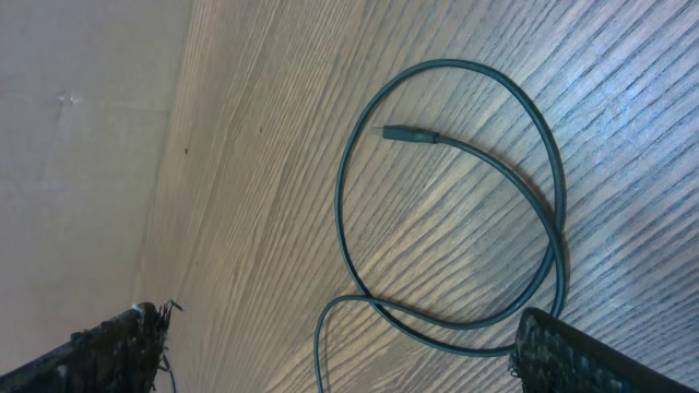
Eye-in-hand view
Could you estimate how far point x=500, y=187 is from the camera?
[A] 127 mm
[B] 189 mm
[B]
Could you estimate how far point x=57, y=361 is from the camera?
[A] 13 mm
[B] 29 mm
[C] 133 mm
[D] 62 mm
[D]
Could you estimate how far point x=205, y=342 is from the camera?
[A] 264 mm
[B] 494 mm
[B]
